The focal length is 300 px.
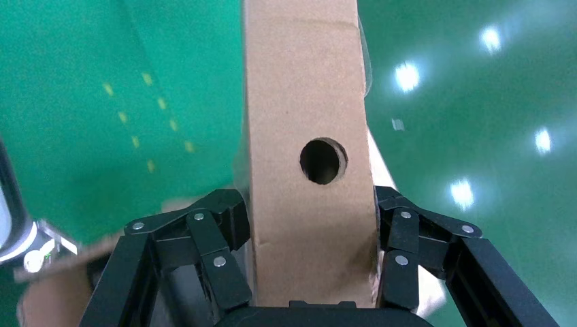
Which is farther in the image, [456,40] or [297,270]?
[456,40]

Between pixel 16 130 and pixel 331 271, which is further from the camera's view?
pixel 16 130

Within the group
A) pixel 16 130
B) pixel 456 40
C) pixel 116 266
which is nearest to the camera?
pixel 116 266

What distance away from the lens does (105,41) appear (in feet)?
1.927

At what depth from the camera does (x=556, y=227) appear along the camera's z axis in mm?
766

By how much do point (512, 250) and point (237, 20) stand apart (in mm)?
857

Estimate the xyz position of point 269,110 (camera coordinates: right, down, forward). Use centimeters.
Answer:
(-0.8, -2.2, 11.5)

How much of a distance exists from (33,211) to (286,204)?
2.036 ft

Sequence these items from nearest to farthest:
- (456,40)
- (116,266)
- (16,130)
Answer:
(116,266), (16,130), (456,40)

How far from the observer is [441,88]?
0.743 meters

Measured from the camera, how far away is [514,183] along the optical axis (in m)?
0.755

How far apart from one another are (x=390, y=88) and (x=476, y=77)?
0.833ft

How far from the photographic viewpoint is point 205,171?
0.605 m

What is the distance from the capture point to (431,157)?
717 mm

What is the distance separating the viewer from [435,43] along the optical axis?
0.755m

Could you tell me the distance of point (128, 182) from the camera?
1.879 feet

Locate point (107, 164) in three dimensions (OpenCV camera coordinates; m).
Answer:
(-0.353, -0.004, 0.568)

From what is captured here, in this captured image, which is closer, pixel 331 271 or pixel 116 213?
pixel 331 271

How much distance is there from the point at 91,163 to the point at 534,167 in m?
1.042

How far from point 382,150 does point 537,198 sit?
17.78 inches

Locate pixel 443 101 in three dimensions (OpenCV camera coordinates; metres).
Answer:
(0.385, -0.165, 0.741)

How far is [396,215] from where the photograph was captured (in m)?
0.115

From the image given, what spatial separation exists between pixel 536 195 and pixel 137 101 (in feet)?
3.225
